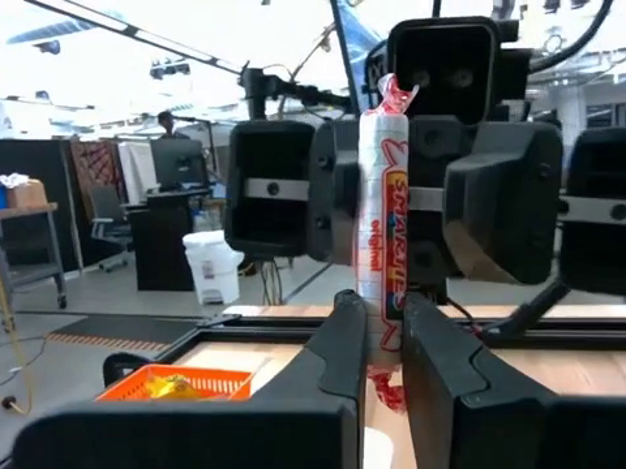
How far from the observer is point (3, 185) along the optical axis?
12.081ft

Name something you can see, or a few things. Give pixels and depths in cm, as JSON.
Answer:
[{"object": "thin red-and-white stick candy", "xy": [384, 207], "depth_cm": 10.1}]

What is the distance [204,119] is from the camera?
5055 mm

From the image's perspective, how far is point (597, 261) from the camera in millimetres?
162

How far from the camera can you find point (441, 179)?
176 mm

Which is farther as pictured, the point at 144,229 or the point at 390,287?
the point at 144,229

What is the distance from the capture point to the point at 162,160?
4458mm

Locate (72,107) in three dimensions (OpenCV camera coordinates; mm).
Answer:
(-2784, -1475, 5062)

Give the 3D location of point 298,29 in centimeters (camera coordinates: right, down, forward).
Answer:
(-16.0, -225.7, 466.1)

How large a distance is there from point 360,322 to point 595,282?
12.3cm

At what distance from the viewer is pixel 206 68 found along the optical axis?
4.98m

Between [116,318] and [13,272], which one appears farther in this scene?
[13,272]

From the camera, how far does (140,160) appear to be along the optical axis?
507.9cm

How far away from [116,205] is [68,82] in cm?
149.1

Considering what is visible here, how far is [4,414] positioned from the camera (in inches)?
89.27

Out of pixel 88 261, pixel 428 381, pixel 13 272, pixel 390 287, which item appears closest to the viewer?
pixel 428 381

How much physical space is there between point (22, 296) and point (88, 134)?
78.47 inches

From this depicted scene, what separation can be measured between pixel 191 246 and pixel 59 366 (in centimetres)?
133.0
